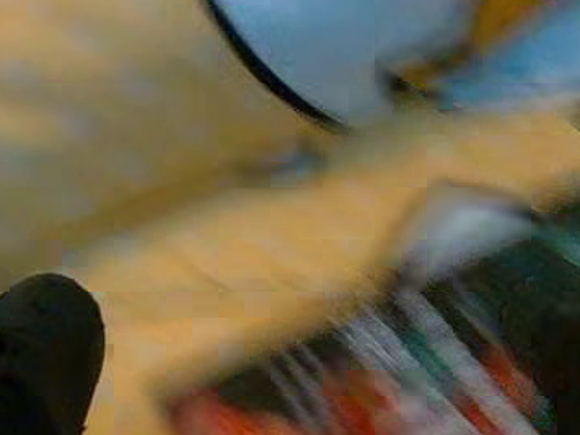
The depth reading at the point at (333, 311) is 224 millimetres.
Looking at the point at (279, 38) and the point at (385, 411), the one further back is the point at (279, 38).
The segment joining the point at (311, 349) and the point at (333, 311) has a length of 17 millimetres.
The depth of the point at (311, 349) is 214 millimetres.
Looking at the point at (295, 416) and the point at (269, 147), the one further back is the point at (269, 147).
